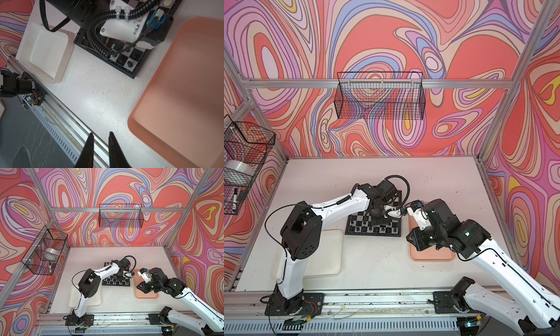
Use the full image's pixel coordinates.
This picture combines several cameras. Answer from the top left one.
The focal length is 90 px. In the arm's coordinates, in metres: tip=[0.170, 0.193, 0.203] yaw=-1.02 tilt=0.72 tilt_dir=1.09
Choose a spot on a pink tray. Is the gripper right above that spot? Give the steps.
Pink tray: at (188, 87)
Where the gripper would land: (127, 111)
Offset right in the image ~ 0.141 m
Offset up in the image ~ 0.057 m
Image right, in the arm's axes = (cos(yaw), sin(yaw)) = (cos(-1.02), sin(-1.02)) = (0.523, -0.852)
Image up, in the arm's axes = (-sin(yaw), cos(yaw)) = (0.852, 0.523)
Move = offset right * image right + offset up * image up = 0.141 * (0.523, -0.852) + 0.057 * (0.852, 0.523) = (0.122, -0.090) m
Goal = tip + move = (0.170, 0.193) + (0.122, -0.090) = (0.292, 0.103) m
Distance to move = sqrt(0.122**2 + (-0.090)**2) = 0.152 m
Lined up (within 0.02 m)? 0.152 >= 0.02, so no
